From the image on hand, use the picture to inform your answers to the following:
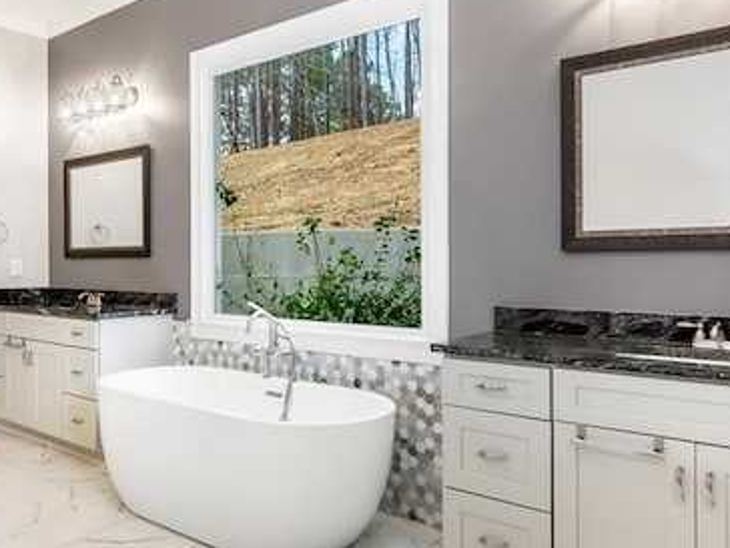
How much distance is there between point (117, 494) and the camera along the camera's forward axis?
9.68ft

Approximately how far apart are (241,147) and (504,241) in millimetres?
1693

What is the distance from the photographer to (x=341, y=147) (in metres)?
3.14

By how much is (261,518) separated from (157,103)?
8.43 feet

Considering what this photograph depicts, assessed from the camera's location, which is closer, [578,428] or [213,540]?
[578,428]

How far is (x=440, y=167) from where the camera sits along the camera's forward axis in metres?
2.65

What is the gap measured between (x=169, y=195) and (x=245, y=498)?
2.02 metres

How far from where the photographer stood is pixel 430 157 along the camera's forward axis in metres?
2.69

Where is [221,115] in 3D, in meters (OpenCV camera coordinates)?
(-0.83, -0.91, 3.57)

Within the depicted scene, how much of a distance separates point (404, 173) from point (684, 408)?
1557mm

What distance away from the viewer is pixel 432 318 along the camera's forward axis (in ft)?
8.83

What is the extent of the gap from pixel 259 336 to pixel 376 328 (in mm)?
682

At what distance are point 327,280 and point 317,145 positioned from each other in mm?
689

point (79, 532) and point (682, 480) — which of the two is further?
point (79, 532)

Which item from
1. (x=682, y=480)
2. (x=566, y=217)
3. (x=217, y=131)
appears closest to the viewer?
(x=682, y=480)

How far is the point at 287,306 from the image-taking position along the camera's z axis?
333 cm

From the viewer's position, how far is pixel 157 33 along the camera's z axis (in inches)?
146

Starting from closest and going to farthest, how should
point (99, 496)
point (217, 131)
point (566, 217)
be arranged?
1. point (566, 217)
2. point (99, 496)
3. point (217, 131)

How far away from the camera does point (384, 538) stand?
262cm

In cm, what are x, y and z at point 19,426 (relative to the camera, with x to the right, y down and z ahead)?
(-223, 98, 387)

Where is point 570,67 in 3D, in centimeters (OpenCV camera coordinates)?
(72, -74, 236)

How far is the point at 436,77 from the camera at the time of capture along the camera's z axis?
2657mm

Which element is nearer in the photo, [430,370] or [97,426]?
[430,370]
